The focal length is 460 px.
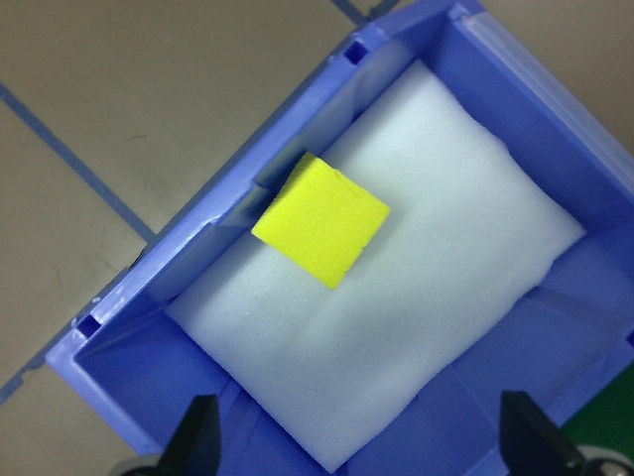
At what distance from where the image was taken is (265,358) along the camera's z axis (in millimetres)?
322

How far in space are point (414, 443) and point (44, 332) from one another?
28.9 cm

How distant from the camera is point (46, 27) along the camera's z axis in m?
0.354

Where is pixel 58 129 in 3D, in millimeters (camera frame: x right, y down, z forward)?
(-200, -84, 355)

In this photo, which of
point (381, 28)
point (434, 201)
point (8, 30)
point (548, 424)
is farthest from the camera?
point (8, 30)

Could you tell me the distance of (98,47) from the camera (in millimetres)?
353

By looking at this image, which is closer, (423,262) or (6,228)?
(423,262)

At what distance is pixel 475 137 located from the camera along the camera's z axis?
1.017ft

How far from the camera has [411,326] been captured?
0.321 m

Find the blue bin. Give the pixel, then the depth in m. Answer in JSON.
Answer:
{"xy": [150, 327], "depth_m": 0.278}

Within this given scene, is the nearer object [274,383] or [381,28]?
[381,28]

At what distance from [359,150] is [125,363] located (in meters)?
0.190

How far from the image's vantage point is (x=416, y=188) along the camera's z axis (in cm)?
31.3

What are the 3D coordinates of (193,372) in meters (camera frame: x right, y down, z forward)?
(-0.079, 0.087, 0.298)

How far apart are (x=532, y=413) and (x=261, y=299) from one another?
0.219 meters

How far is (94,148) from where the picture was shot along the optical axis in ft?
1.165

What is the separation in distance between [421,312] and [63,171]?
0.953 ft

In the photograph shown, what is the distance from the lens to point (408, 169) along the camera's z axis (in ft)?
1.016
